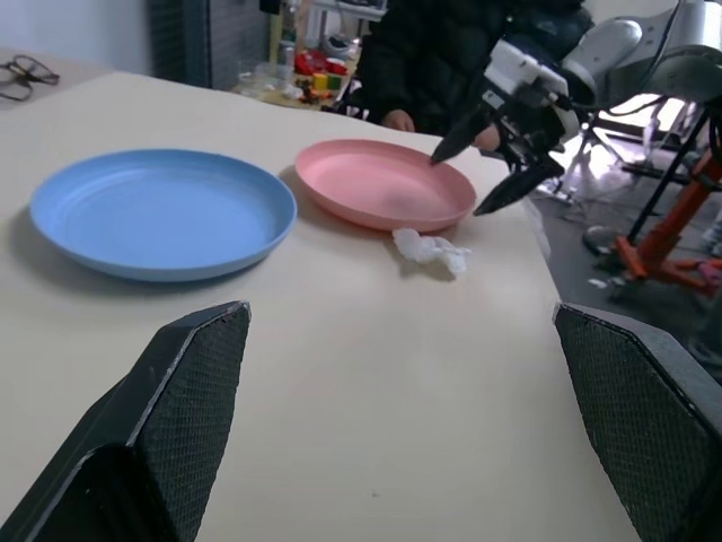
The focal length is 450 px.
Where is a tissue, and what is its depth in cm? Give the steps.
Pixel: (420, 248)
Edges: (393, 237), (466, 263)
Span in pixels = sqrt((466 - 393)^2 + (263 - 237)^2) = 77 px
True span: about 6.4 cm
Depth = focal length * true span / span in pixels = 450 * 6.4 / 77 = 37.4 cm
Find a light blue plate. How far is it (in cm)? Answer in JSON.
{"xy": [139, 215], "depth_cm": 34.4}
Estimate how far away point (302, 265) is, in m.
0.338
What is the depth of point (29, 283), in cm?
27.0
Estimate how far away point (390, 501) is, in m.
0.200
